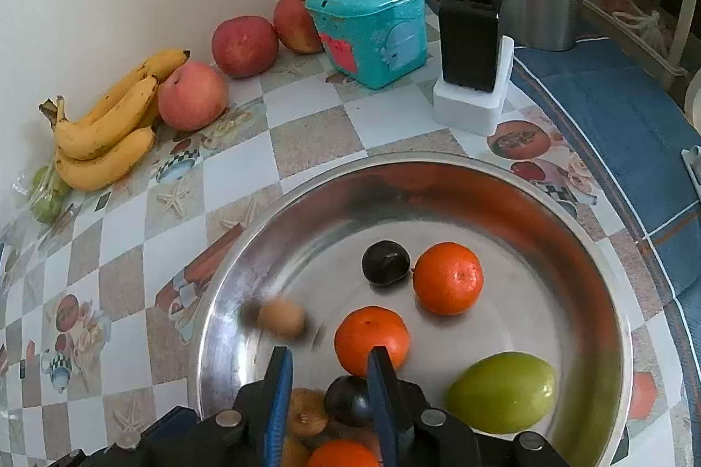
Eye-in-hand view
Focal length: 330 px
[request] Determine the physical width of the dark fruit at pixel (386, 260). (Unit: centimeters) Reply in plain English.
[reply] Side to side, the width of the dark fruit at pixel (386, 260) is about 2.6cm.
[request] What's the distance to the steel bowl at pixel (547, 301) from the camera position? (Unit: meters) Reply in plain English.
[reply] Along the camera's viewing axis, the steel bowl at pixel (547, 301) is 0.153m out.
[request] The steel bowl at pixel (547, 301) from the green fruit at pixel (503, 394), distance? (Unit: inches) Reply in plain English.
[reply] Measured point to point, the steel bowl at pixel (547, 301) and the green fruit at pixel (503, 394) are 2.6in apart.
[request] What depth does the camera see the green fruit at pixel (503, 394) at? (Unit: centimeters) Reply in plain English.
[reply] The range from the camera to the green fruit at pixel (503, 394) is 12.1cm.
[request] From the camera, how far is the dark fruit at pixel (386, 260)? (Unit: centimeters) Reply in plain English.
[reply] The distance between the lens and the dark fruit at pixel (386, 260) is 17.1cm.
